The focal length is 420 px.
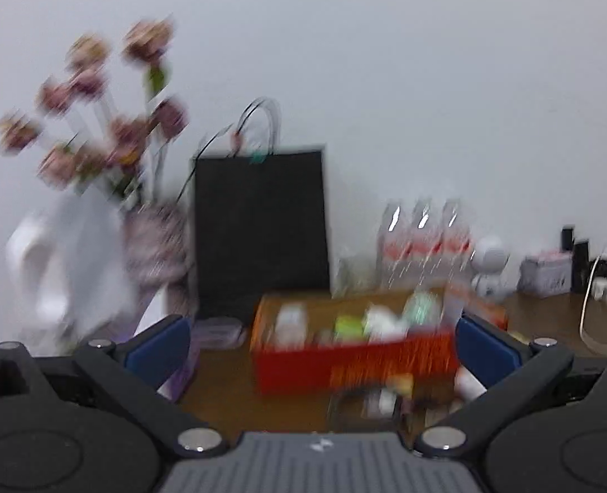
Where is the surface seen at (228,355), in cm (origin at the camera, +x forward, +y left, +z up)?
(64.0, 12.0, -17.3)

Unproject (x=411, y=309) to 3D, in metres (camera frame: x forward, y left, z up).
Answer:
(0.643, -0.170, -0.101)

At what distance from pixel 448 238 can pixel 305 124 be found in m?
0.375

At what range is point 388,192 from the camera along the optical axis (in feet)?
2.796

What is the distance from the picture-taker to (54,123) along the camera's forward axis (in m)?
0.834

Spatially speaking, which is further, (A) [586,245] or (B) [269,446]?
(A) [586,245]

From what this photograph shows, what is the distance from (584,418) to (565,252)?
96.4 centimetres

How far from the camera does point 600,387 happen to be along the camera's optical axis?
0.066 meters

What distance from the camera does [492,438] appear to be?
62mm

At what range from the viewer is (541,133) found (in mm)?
828

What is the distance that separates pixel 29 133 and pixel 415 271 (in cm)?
80.9

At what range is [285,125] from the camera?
2.740 ft

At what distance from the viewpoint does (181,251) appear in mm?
777

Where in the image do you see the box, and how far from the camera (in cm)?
(353, 358), 48.7 cm

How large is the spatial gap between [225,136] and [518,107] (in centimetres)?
65.0

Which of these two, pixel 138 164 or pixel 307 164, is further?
pixel 307 164

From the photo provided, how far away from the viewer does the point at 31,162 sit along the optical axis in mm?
851

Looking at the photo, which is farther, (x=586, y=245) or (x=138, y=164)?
(x=586, y=245)
